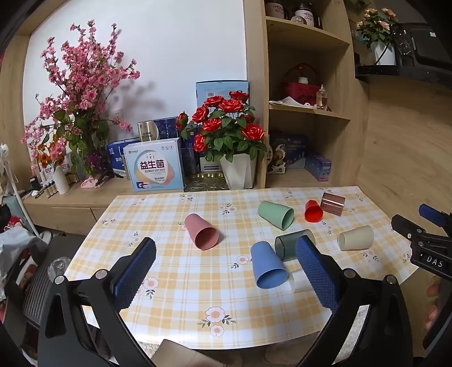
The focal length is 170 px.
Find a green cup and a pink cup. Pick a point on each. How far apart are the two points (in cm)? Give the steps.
Green cup: pixel (278, 214), depth ≈ 49.2 cm
Pink cup: pixel (195, 224), depth ≈ 45.6 cm
Offset in the image plane ≈ 23.8 cm
Depth offset = 49.2 − 45.6 = 3.6 cm
Straight-line distance = √(offset in the image plane² + depth offset²) = √(23.8² + 3.6²) = 24.1 cm
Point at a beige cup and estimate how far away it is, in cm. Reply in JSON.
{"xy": [358, 238], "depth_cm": 36.8}
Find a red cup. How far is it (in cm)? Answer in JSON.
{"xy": [313, 211], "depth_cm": 54.1}
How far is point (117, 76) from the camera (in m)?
0.626
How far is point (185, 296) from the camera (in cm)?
32.4
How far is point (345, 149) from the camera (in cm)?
66.5
